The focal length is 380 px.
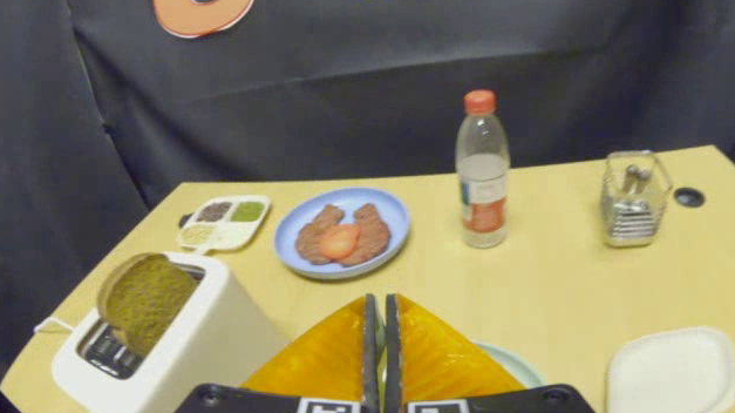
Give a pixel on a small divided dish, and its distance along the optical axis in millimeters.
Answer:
[224,222], 657 millimeters

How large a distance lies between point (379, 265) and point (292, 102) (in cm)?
47.1

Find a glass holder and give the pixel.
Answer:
(634, 198)

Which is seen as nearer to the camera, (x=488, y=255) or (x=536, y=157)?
(x=488, y=255)

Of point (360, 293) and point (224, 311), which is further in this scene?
point (360, 293)

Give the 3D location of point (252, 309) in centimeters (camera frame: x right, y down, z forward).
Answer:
(-11.1, 11.9, 34.6)

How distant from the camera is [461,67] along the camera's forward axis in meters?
0.66

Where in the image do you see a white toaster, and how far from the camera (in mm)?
(179, 363), 234 mm

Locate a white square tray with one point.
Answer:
[671,379]

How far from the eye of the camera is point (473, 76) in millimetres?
672

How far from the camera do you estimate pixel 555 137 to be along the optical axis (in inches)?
28.44

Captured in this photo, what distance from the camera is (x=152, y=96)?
784 millimetres

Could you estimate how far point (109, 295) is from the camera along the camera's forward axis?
0.24 meters

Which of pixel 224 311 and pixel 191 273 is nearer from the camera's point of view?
pixel 224 311

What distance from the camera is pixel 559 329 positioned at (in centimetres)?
36.4

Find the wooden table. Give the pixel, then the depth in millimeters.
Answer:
[566, 281], 419 millimeters

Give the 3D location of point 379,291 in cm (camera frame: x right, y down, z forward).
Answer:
(1.4, 12.8, 48.1)

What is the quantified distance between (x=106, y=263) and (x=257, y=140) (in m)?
0.48

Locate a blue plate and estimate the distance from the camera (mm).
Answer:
(292, 227), 612 mm

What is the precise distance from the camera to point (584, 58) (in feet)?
1.96

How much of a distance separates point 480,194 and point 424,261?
13.6 centimetres

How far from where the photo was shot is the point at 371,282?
0.50 m

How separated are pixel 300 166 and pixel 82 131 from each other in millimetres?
604
